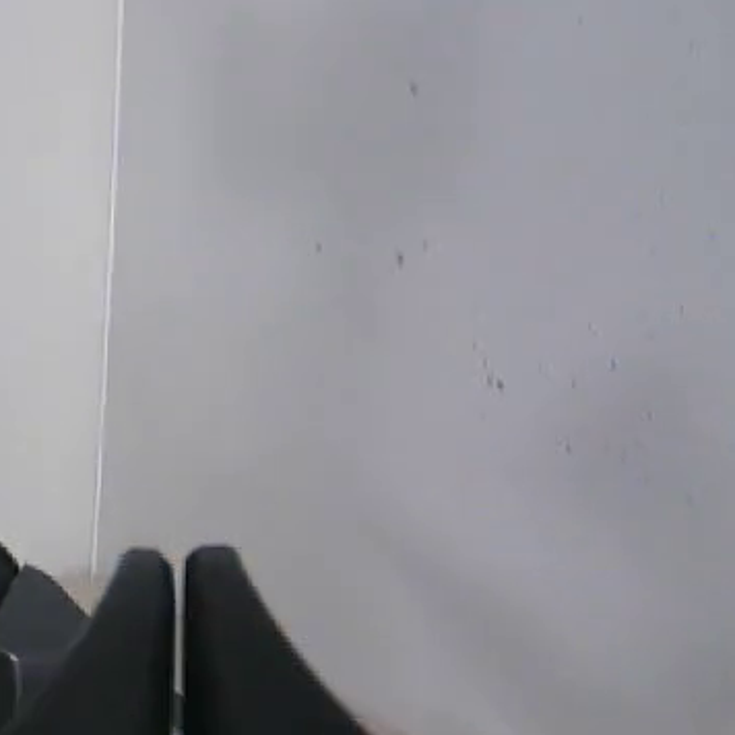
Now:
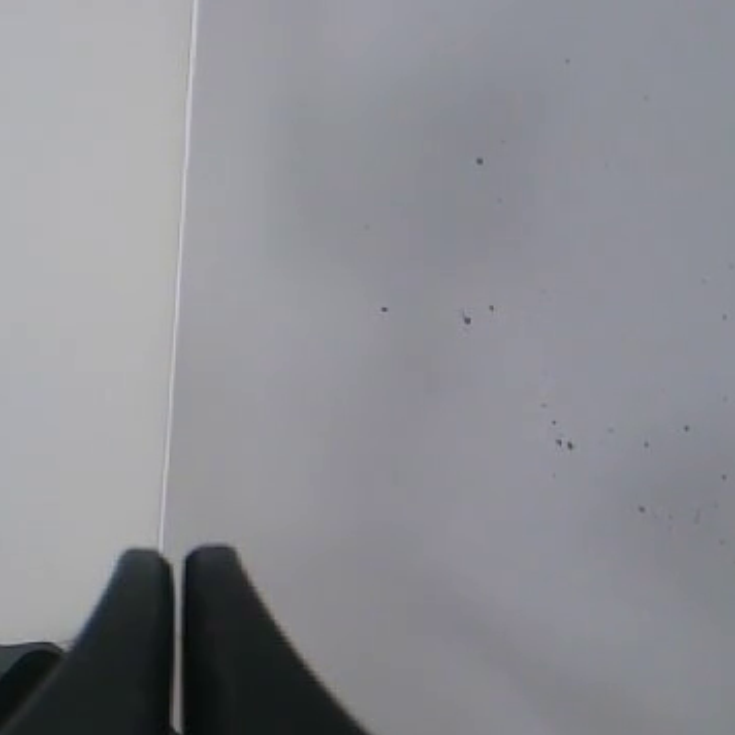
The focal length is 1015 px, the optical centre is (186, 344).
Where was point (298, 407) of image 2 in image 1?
[231, 348]
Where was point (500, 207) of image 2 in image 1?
[433, 142]
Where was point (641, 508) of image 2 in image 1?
[566, 446]
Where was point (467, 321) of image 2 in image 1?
[400, 258]
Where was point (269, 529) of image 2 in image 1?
[202, 470]
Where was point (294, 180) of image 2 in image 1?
[226, 114]
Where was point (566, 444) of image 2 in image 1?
[497, 384]
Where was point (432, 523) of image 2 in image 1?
[363, 462]
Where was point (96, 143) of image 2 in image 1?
[21, 74]
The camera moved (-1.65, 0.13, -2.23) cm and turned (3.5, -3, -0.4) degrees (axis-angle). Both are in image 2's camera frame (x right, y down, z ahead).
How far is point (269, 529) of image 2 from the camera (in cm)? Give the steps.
Match in image 1: (202, 470)
Lens distortion: small
Without the rotation = (202, 470) rotated by (-3.5, 3, 0.4) degrees = (255, 534)
Parallax in x = 255 − 269 = -14 px
Pixels from centre = 255 − 186 = 69 px
Depth = (focal length × move right − pixels from centre × move ahead) / parallax = (1015 × (-1.65) − 69 × (-2.23)) / (-14) = (-1674.75 − (-153.87)) / (-14) = -1520.88 / (-14) = 108.6 cm
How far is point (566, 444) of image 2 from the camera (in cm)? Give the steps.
Match in image 1: (497, 384)
Lens distortion: small
Without the rotation = (497, 384) rotated by (-3.5, 3, 0.4) degrees = (557, 450)
Parallax in x = 557 − 566 = -9 px, too small to triangulate
Depth ≈ 83.4 cm
